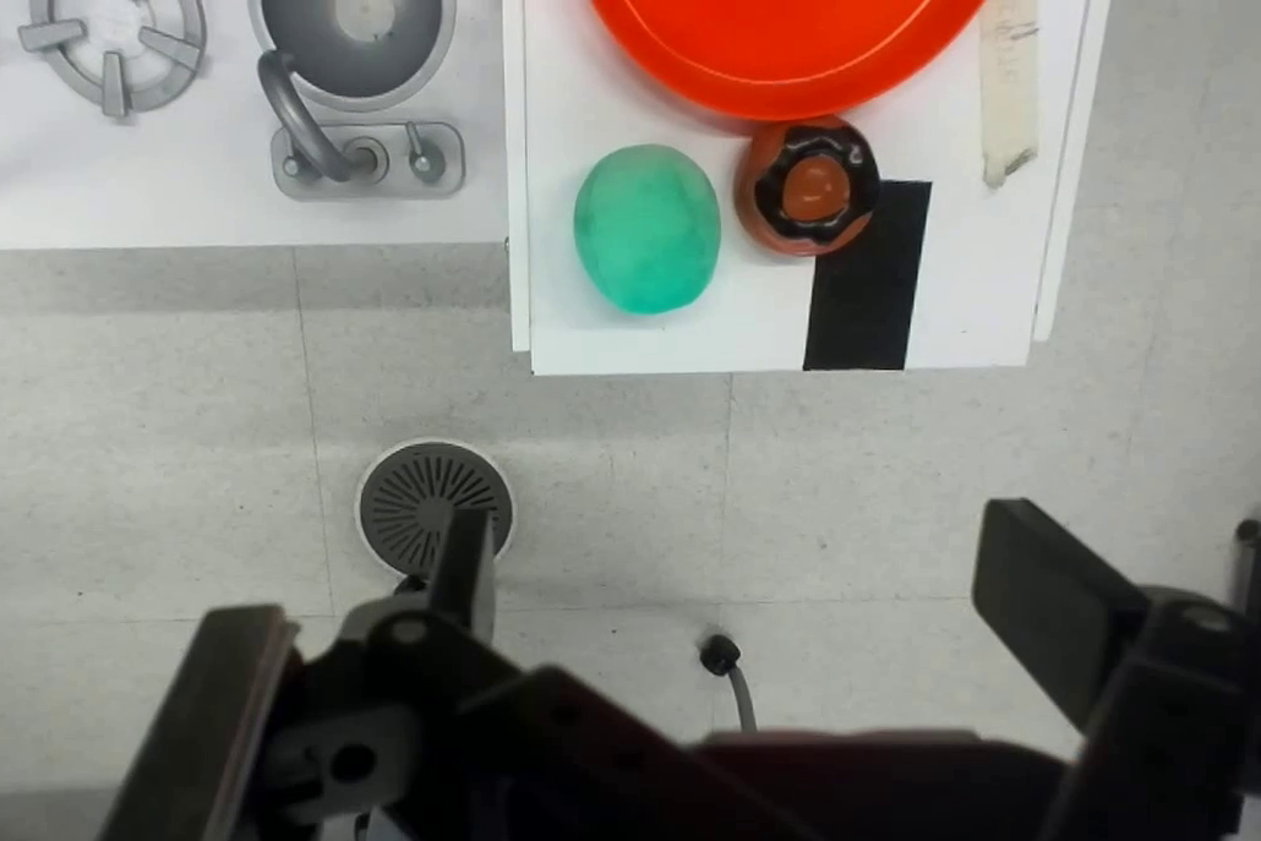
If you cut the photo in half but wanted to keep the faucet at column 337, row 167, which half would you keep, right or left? left
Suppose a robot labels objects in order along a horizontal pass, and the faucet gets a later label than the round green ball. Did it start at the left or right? right
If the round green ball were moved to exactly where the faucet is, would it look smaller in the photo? yes
